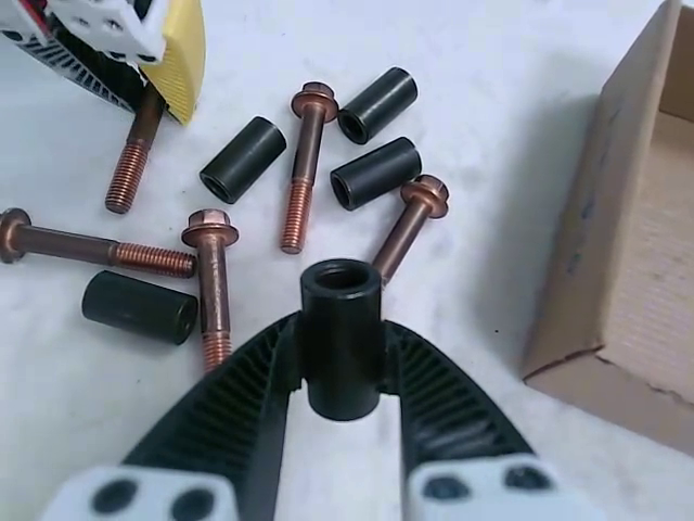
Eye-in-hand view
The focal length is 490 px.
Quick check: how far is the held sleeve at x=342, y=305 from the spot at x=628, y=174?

4.1 in

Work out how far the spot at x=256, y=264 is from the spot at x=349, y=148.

2.7 in

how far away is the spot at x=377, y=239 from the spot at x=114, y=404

4.5 in

